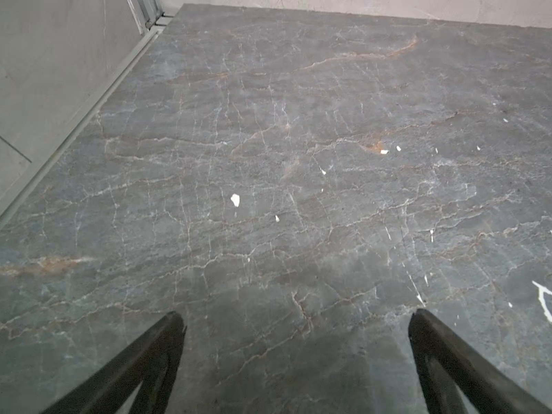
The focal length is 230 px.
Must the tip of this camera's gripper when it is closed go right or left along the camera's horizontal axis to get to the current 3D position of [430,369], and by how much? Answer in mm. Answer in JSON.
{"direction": "right", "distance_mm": 48}

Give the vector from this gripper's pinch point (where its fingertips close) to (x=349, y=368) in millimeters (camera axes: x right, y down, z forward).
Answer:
(30, 31, 23)

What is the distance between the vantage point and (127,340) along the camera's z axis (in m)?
0.13

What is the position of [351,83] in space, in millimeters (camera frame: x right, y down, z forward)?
(83, -127, 243)

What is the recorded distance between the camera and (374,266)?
0.14m

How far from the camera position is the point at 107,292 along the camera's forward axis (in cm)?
14.7

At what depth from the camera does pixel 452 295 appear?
0.434 ft

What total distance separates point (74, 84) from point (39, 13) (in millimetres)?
64

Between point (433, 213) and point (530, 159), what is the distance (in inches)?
4.60

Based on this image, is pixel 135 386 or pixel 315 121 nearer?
pixel 135 386

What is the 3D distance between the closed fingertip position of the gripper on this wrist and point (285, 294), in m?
0.04

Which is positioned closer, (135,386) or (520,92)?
(135,386)

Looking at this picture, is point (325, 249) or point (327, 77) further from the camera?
point (327, 77)

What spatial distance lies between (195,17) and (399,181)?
13.78 inches

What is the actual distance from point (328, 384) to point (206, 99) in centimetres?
23.8

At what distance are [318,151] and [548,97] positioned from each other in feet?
0.88

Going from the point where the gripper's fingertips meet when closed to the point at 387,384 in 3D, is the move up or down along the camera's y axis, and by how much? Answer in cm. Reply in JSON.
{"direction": "down", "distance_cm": 3.6}

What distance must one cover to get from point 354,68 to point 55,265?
307mm

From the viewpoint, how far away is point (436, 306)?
0.13m

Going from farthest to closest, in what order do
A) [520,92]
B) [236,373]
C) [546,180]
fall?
[520,92], [546,180], [236,373]

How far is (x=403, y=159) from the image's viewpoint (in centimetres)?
18.6

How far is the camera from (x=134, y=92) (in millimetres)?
245

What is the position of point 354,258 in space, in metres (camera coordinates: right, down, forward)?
(0.052, 0.031, 0.148)

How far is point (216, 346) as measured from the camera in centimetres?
12.8

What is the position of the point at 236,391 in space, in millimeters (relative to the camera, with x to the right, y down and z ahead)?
(-18, 83, 118)

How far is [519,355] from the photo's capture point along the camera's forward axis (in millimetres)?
116

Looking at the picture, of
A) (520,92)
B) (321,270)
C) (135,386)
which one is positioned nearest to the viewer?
(135,386)
